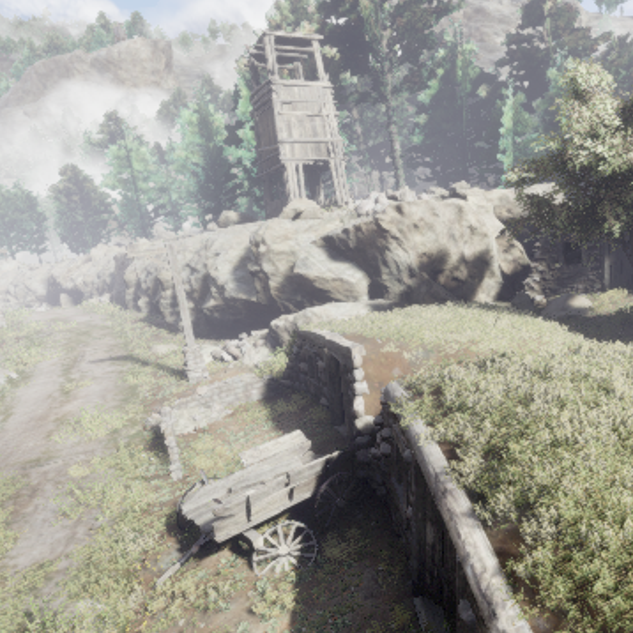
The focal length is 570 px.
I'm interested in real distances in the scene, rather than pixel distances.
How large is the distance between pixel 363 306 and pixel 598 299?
339 inches

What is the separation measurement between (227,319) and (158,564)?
15.9 meters

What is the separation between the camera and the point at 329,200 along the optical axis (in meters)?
33.3

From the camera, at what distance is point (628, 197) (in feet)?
41.7

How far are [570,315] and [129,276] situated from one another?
29712mm

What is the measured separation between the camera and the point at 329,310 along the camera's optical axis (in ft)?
69.3

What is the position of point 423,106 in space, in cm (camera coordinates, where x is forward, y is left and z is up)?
(4212, -814, 1532)

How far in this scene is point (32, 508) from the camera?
43.8ft

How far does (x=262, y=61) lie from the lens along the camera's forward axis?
3215cm

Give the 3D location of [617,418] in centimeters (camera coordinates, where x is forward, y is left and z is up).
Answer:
(594, -345, -116)

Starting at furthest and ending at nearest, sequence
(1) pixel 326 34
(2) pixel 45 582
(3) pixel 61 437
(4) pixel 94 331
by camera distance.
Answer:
(1) pixel 326 34, (4) pixel 94 331, (3) pixel 61 437, (2) pixel 45 582

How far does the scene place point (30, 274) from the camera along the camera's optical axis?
218ft

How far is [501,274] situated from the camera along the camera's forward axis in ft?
75.1

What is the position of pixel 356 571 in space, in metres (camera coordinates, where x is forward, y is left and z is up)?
(9.47, -0.72, -4.42)

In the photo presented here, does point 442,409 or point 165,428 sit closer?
point 442,409

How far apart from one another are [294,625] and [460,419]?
13.6ft

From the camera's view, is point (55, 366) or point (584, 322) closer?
point (584, 322)

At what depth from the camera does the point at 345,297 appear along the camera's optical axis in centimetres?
2198

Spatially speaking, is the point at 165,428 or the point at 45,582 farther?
the point at 165,428

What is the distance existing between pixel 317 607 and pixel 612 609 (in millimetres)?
5973

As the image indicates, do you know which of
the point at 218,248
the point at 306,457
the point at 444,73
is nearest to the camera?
the point at 306,457

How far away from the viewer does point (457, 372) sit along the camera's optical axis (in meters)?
9.10

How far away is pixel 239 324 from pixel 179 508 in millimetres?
14836
